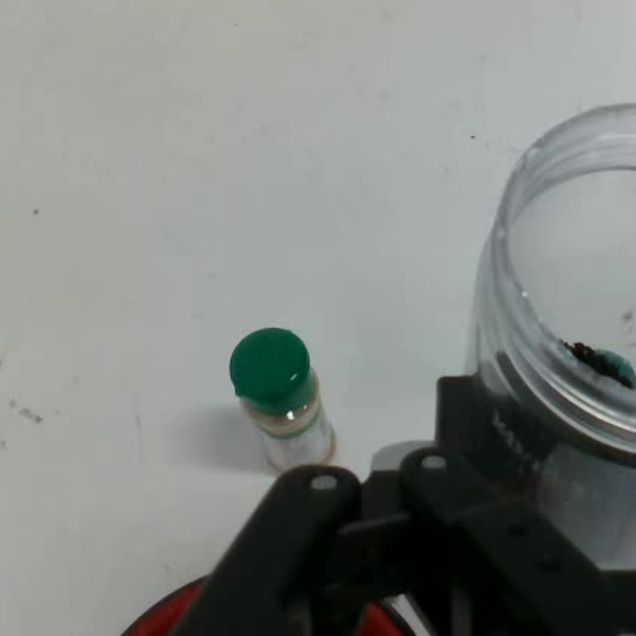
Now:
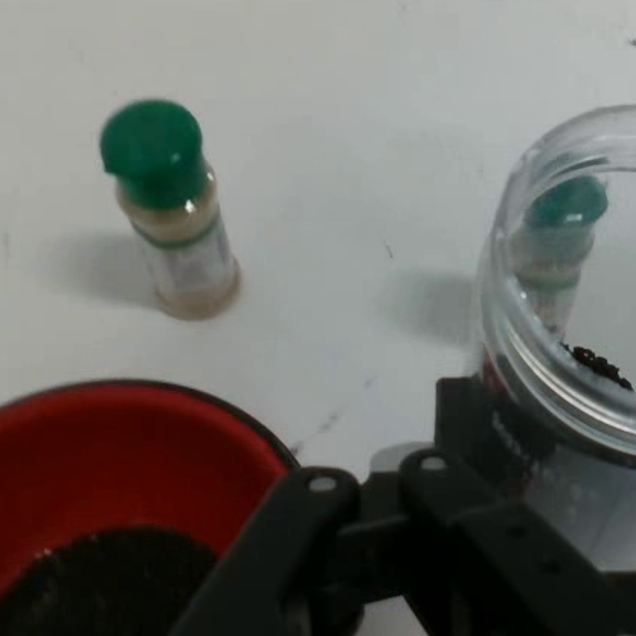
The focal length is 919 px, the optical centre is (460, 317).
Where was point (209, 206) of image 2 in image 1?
[315, 402]
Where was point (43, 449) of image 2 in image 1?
hidden
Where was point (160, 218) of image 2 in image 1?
[279, 421]
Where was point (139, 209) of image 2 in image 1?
[261, 415]
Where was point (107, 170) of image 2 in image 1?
[238, 393]
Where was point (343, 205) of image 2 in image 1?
[413, 363]
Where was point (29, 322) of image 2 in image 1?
[168, 493]
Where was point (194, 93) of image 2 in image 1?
[278, 270]
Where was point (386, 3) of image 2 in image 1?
[431, 168]
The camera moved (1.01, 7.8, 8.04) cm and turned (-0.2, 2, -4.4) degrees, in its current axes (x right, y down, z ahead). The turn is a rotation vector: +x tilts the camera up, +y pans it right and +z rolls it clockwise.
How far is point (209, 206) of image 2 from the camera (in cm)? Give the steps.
Same point in image 1: (315, 402)
Lens distortion: small
With the camera's turn undone = (315, 402) rotated by (0.2, -2, 4.4) degrees = (276, 387)
Shift in y = 387 - 206 = 181 px
Pixels from centre = 387 - 317 = 70 px
Depth = (focal length * move down - pixels from centre * move ahead) / shift = (919 * 7.8 - 70 * 8.04) / 181 = (7168.2 - 562.8) / 181 = 6605.4 / 181 = 36.5 cm
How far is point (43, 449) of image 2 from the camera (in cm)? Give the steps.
Same point in image 1: hidden, so can't triangulate
Estimated depth ~ 32.9 cm
